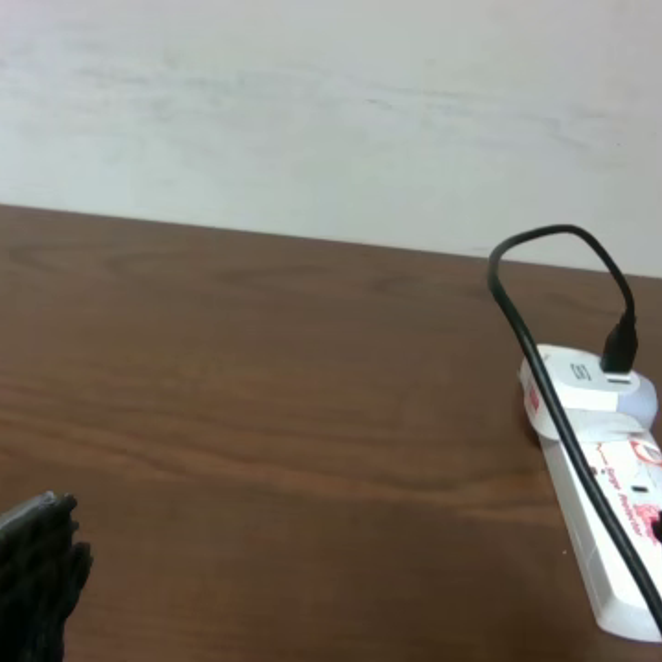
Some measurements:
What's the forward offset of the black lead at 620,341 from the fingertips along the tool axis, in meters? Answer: Something like 0.241 meters.
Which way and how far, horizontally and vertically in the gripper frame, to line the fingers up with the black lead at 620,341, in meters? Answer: It's 0.152 meters to the right and 0.079 meters down.
